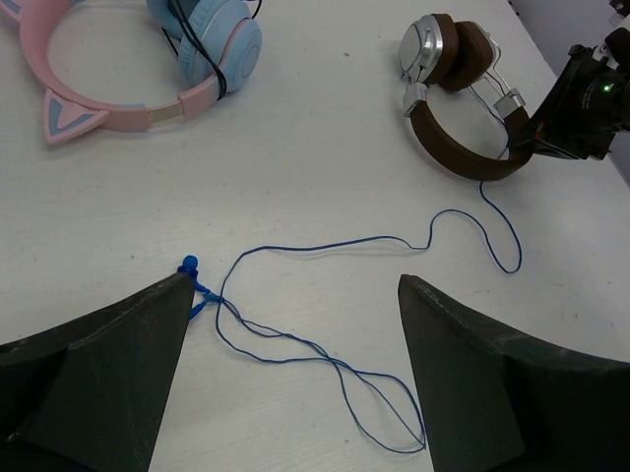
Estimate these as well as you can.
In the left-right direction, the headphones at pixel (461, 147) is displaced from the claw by 17.1 centimetres to the right.
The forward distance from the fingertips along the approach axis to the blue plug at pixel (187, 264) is 9.5 centimetres.
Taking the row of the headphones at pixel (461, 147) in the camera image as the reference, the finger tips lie below it.
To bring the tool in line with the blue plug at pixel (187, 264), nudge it left.
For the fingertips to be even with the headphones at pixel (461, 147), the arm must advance 26.4 centimetres.
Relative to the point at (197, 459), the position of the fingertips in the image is higher.
